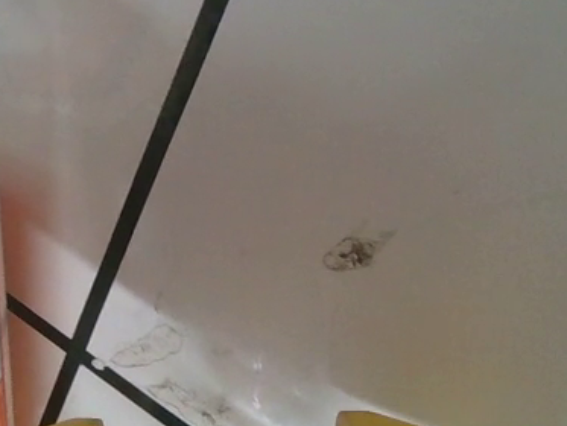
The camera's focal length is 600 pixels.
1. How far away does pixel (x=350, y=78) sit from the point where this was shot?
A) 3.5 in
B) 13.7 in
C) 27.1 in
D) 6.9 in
A)
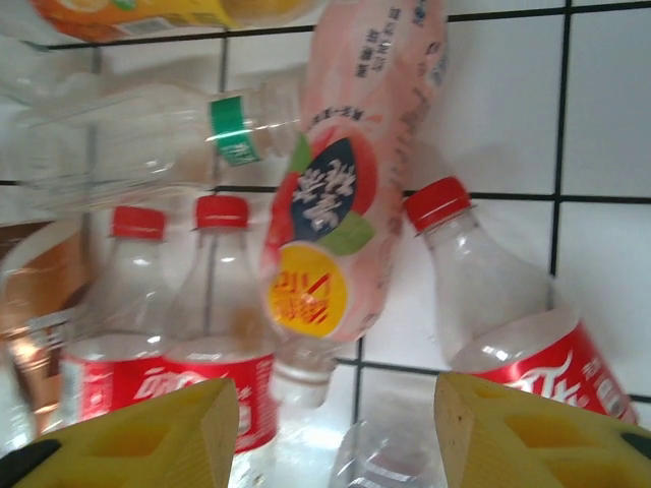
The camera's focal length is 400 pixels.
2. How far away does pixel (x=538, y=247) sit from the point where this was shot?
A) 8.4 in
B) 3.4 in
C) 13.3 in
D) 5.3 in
A)
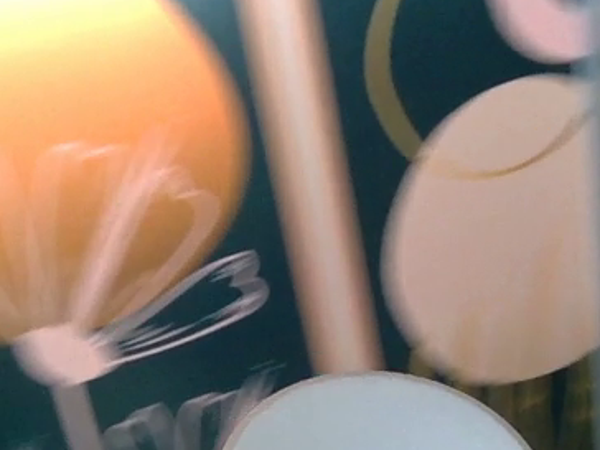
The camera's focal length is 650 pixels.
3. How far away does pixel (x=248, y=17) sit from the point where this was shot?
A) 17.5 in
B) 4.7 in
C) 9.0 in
A)
